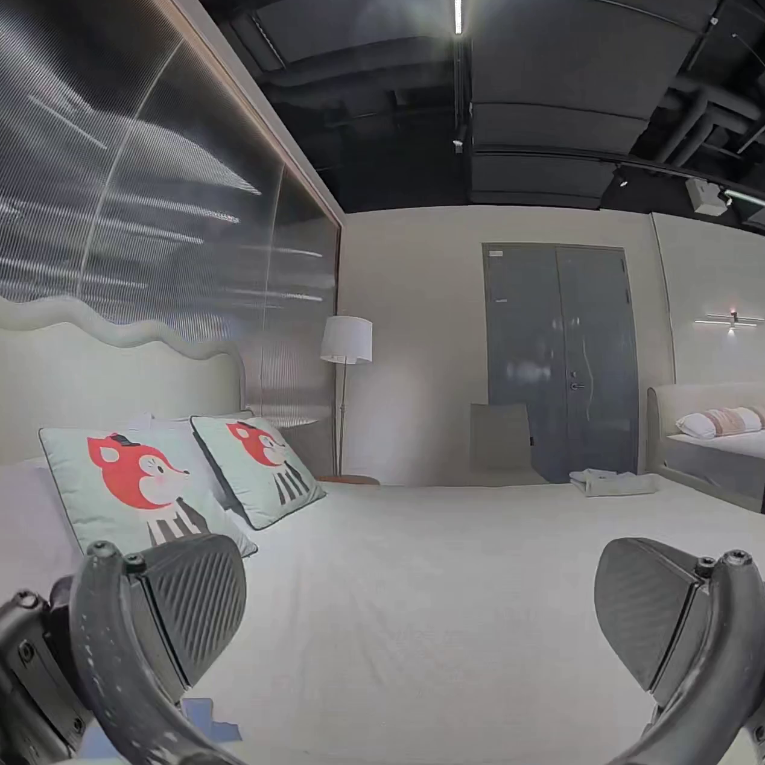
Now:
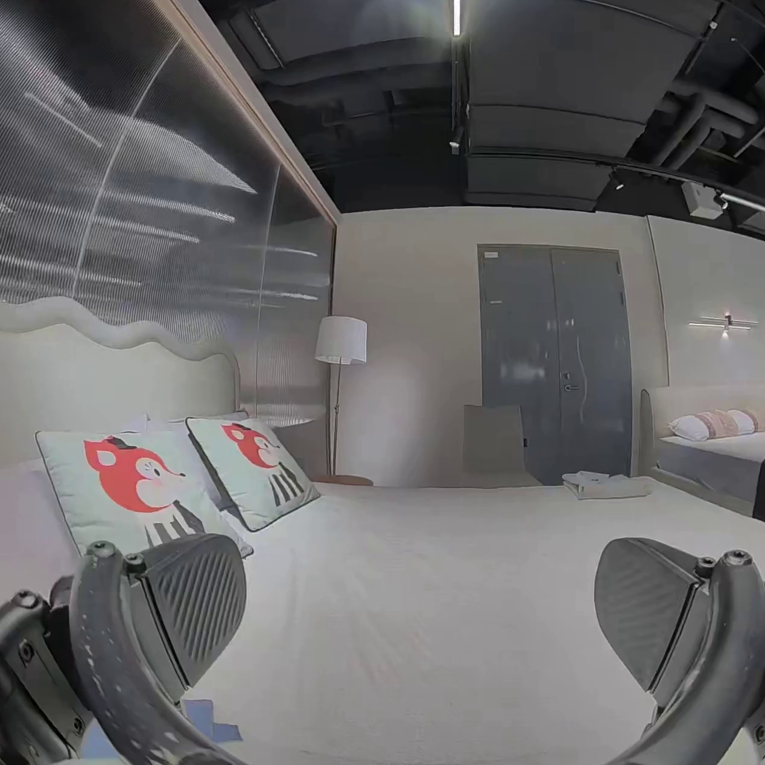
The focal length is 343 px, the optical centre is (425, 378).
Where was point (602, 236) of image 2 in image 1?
[607, 233]
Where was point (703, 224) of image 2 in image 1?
[707, 220]
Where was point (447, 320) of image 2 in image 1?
[452, 319]
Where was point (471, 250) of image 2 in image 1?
[476, 249]
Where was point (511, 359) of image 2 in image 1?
[517, 358]
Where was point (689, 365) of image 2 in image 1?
[695, 362]
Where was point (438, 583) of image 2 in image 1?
[444, 581]
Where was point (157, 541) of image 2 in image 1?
[160, 539]
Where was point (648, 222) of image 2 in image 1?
[653, 220]
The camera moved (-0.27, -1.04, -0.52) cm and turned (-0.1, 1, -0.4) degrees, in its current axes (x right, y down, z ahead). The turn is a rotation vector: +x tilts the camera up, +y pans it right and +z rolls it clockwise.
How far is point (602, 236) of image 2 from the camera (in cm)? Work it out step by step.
In image 1: (607, 233)
Lens distortion: too large to triangulate
Depth: about 296.0 cm
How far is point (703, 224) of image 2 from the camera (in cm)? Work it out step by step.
In image 1: (707, 220)
Lens distortion: too large to triangulate
Depth: about 288.6 cm
